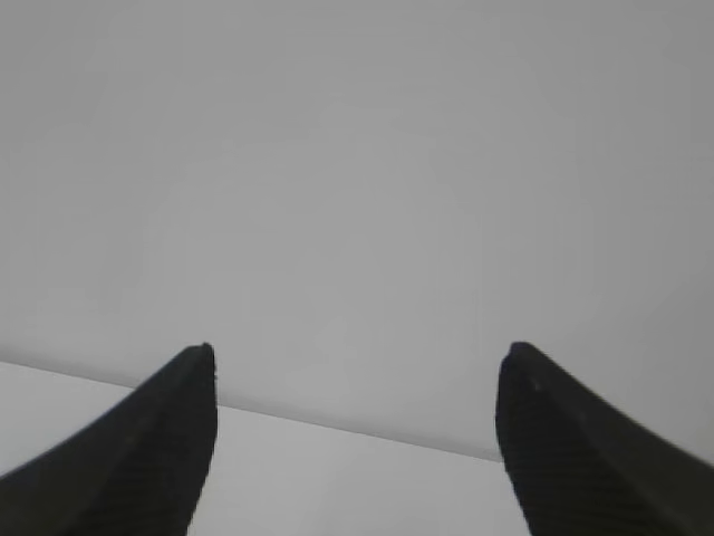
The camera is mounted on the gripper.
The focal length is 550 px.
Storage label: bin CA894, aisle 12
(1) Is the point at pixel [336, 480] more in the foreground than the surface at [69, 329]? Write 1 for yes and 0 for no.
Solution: 1
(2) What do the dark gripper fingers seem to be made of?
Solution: They seem to be made of black plastic or rubber.
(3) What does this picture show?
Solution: Two dark gripper fingers reach in from the bottom corners in front of a plain, pale grey and white surface with a slanted line across it.
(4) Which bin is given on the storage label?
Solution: Bin CA894
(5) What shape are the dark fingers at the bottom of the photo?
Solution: They are wedge-like, with rounded tips that angle up toward the middle.
